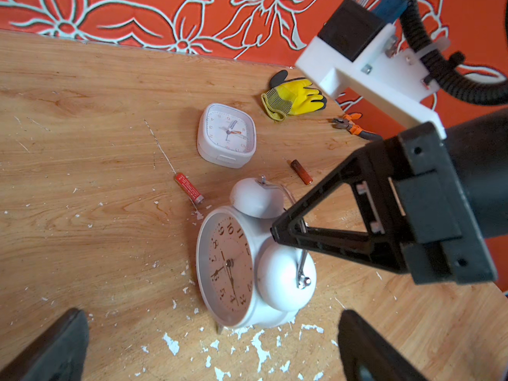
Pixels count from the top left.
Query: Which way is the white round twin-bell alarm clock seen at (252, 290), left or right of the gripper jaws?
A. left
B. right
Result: B
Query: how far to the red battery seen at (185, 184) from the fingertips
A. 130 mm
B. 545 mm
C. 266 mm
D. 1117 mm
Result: C
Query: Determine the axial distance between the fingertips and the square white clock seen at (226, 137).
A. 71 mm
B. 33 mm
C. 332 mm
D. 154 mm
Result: C
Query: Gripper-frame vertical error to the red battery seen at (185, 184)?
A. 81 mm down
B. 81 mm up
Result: A
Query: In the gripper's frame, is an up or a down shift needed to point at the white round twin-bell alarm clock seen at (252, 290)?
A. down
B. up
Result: A
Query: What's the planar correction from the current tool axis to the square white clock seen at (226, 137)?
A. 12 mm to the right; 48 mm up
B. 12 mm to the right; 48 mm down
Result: B
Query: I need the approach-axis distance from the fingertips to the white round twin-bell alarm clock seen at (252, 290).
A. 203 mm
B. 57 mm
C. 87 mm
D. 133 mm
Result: C
